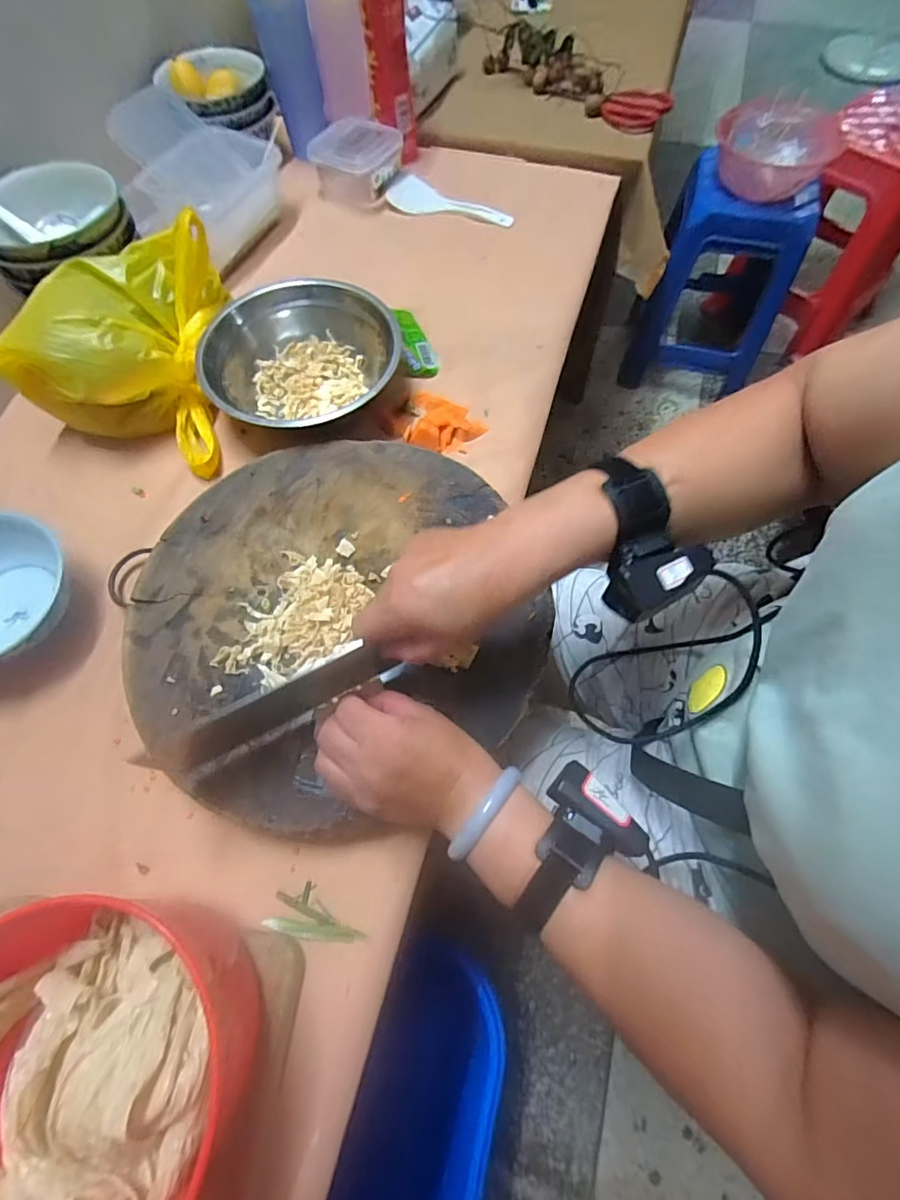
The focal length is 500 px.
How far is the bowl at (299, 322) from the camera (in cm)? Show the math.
Edge pixels: (196, 353), (403, 353)
True size across the view ≈ 22.5 cm
Size in the image = 403 - 196 = 207 px
Depth = focal length × true size / size in the image = 500 × 22.5 / 207 = 54.3 cm
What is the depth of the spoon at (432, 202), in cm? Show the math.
Edge pixels: (395, 179), (509, 227)
True size across the view ≈ 17.6 cm
Size in the image = √((509 - 395)² + (227 - 179)²) = 124 px
Depth = focal length × true size / size in the image = 500 × 17.6 / 124 = 71.0 cm
